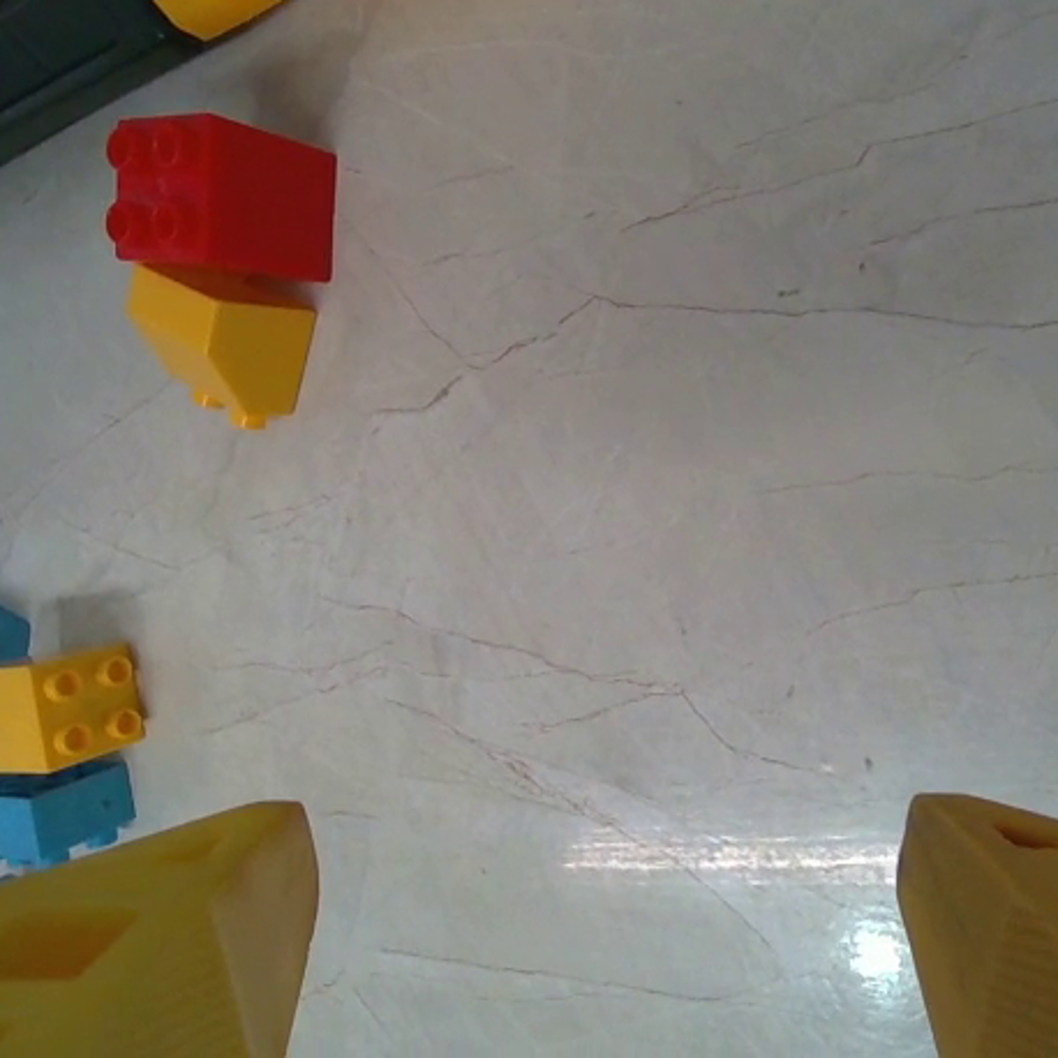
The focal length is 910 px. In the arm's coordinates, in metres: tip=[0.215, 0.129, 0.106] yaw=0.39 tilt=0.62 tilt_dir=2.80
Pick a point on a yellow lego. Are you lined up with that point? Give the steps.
Yellow lego: at (42, 717)
Where the gripper would land if lowered straight down: (833, 656)
Error right in the picture: about -0.219 m
Error up in the picture: about -0.035 m
Picture right, in the arm's axes = (cos(yaw), sin(yaw)) = (cos(0.39), sin(0.39)) = (0.925, 0.380)
Picture up, in the arm's axes = (-sin(yaw), cos(yaw)) = (-0.380, 0.925)
Move = error right * picture right + error up * picture up = -0.219 * (0.925, 0.380) + (-0.035) * (-0.380, 0.925) = (-0.189, -0.116) m
New position = tip + move = (0.215, 0.129) + (-0.189, -0.116) = (0.026, 0.013) m
Length of the move = sqrt((-0.189)^2 + (-0.116)^2) = 0.222 m
Lined up (within 0.02 m)? 0.222 >= 0.02, so no
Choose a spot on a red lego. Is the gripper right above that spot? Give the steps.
Red lego: at (218, 192)
Where the gripper would land if lowered straight down: (833, 656)
Error right in the picture: about -0.124 m
Error up in the picture: about 0.098 m
Picture right, in the arm's axes = (cos(yaw), sin(yaw)) = (cos(0.39), sin(0.39)) = (0.925, 0.380)
Picture up, in the arm's axes = (-sin(yaw), cos(yaw)) = (-0.380, 0.925)
Move = error right * picture right + error up * picture up = -0.124 * (0.925, 0.380) + 0.098 * (-0.380, 0.925) = (-0.152, 0.044) m
New position = tip + move = (0.215, 0.129) + (-0.152, 0.044) = (0.063, 0.173) m
Length of the move = sqrt((-0.152)^2 + 0.044^2) = 0.158 m
Lined up (within 0.02 m)? 0.158 >= 0.02, so no
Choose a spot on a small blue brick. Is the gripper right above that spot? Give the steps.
Small blue brick: at (17, 821)
Where the gripper would land if lowered straight down: (833, 656)
Error right in the picture: about -0.236 m
Error up in the picture: about -0.069 m
Picture right, in the arm's axes = (cos(yaw), sin(yaw)) = (cos(0.39), sin(0.39)) = (0.925, 0.380)
Picture up, in the arm's axes = (-sin(yaw), cos(yaw)) = (-0.380, 0.925)
Move = error right * picture right + error up * picture up = -0.236 * (0.925, 0.380) + (-0.069) * (-0.380, 0.925) = (-0.192, -0.154) m
New position = tip + move = (0.215, 0.129) + (-0.192, -0.154) = (0.023, -0.025) m
Length of the move = sqrt((-0.192)^2 + (-0.154)^2) = 0.246 m
Lined up (within 0.02 m)? 0.246 >= 0.02, so no
